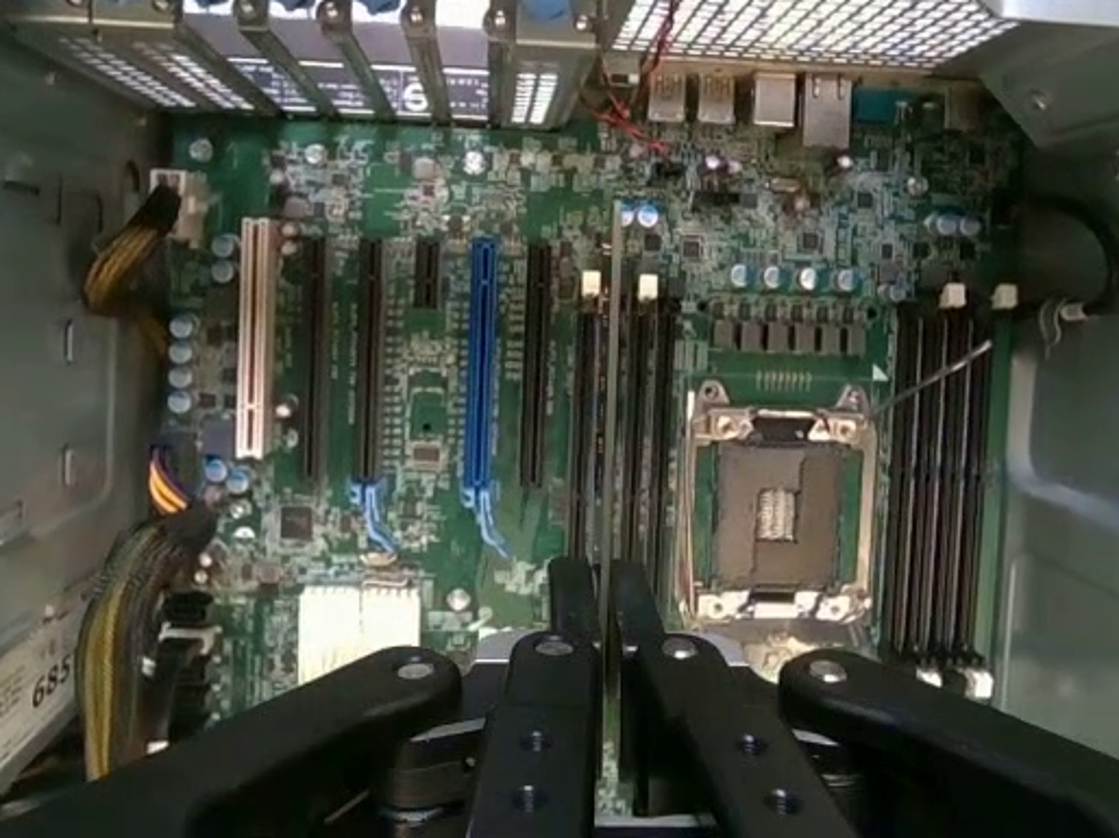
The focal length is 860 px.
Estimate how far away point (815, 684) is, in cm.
9.9
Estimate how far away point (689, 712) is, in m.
0.09
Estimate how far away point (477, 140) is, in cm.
32.0
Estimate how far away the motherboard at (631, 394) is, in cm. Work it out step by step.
Physical size ≈ 30.8 cm
Edge pixels: (165, 420), (976, 375)
Size in pixels = √((976 − 165)² + (420 − 375)²) = 812 px
Depth = focal length × physical size / size in pixels = 860 × 30.8 / 812 = 32.6 cm
